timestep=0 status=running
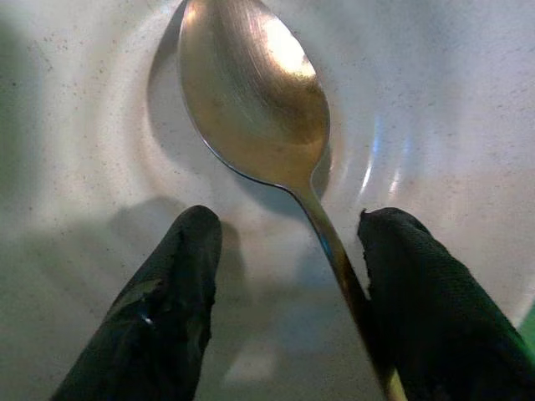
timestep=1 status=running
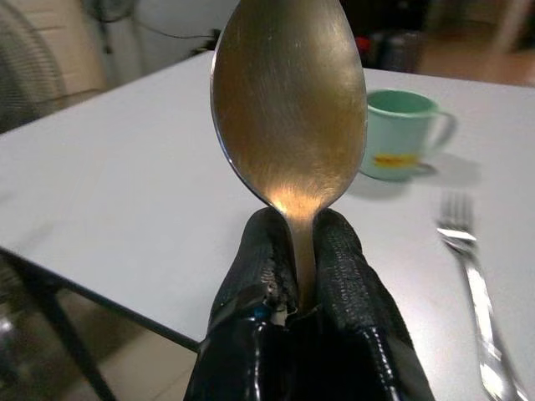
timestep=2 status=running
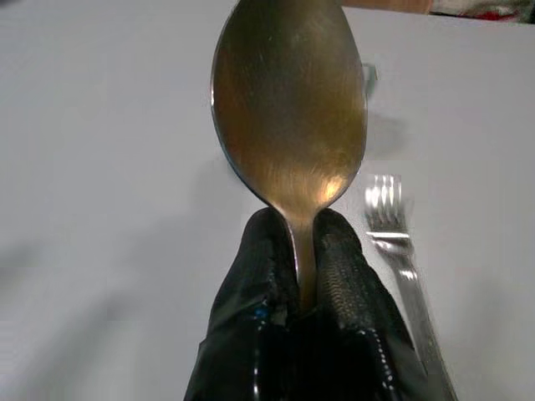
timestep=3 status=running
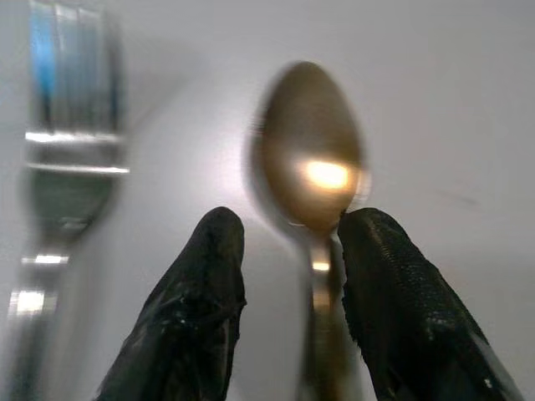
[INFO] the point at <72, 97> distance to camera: 10.3 cm
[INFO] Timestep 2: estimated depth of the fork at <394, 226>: 22.8 cm
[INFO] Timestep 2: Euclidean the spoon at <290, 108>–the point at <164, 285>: 13.4 cm
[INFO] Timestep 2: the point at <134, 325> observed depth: 17.5 cm
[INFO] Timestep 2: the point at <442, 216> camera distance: 23.6 cm
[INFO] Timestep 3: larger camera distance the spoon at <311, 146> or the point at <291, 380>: The spoon at <311, 146>
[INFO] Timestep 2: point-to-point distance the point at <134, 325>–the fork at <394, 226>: 16.9 cm
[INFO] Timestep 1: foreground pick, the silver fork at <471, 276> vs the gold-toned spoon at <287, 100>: The gold-toned spoon
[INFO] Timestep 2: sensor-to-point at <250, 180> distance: 9.4 cm
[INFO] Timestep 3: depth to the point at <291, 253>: 10.7 cm
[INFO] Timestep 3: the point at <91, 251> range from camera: 9.8 cm
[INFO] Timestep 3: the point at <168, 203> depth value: 10.8 cm
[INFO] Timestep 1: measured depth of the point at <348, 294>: 6.2 cm
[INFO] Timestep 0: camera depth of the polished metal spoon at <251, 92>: 10.3 cm
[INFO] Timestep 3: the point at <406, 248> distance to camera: 7.3 cm
